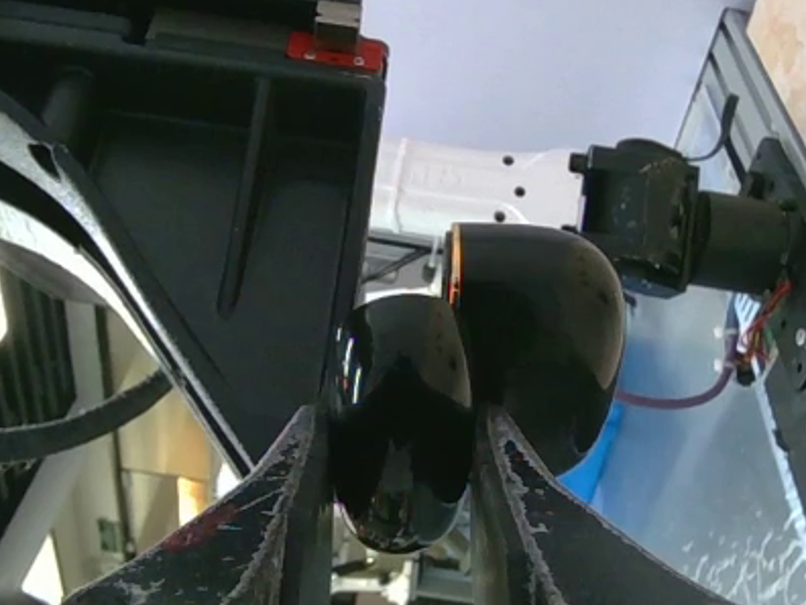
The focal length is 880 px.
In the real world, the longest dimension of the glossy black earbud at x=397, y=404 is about 3.8 cm.
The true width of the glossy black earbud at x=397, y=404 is 2.1 cm.
